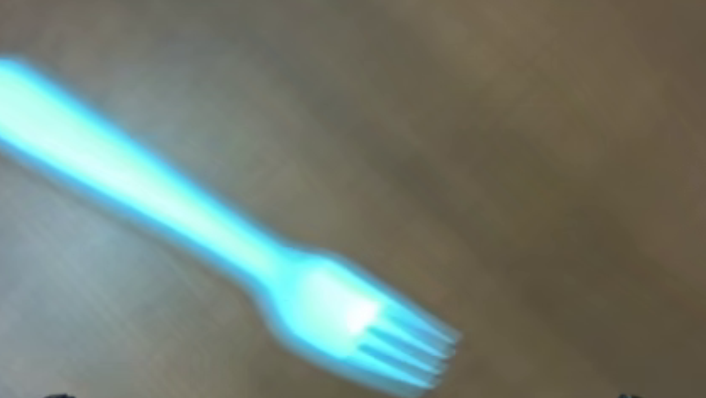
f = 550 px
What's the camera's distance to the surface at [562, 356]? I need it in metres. 0.18 m
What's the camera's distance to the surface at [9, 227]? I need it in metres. 0.16 m
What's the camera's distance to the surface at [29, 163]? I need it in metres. 0.16 m
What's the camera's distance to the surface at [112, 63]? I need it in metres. 0.18 m
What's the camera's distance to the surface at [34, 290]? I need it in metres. 0.15 m
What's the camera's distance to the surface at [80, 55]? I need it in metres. 0.18 m
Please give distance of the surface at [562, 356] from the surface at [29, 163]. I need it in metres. 0.18 m
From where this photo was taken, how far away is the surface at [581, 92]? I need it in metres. 0.22 m
